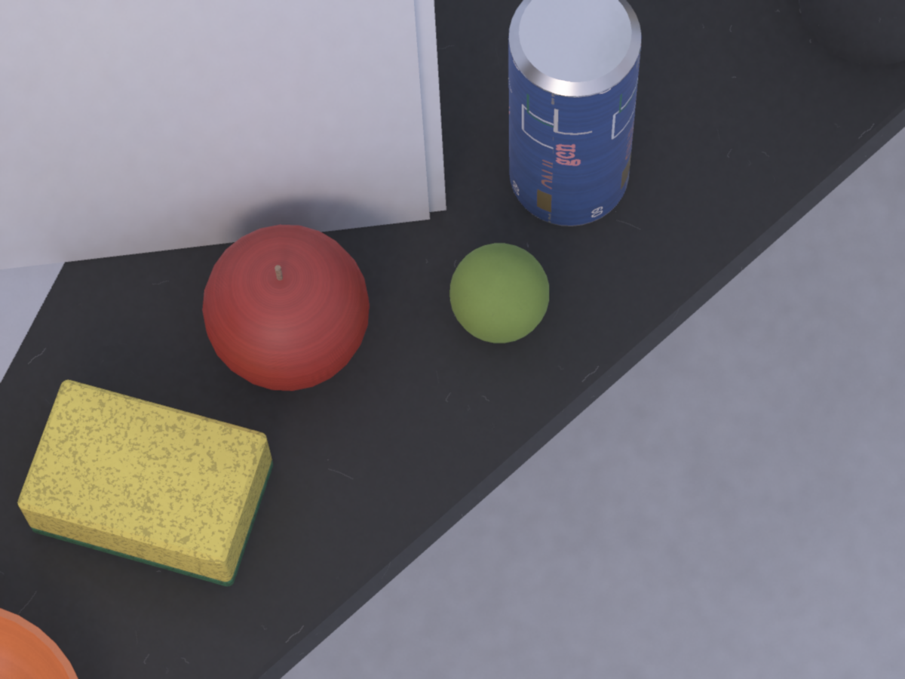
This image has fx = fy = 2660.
The depth of the can at pixel (572, 106) is 106.4 cm.
The camera sees the ball at pixel (499, 293) at a depth of 112.1 cm.
The picture puts pixel (442, 22) at a depth of 121.6 cm.
The sponge at pixel (146, 482) appears at a camera distance of 109.8 cm.
The distance from the camera to pixel (271, 164) is 110.9 cm.
Pixel (153, 115) is at a depth of 105.5 cm.
Pixel (591, 10) has a depth from the camera of 106.5 cm.
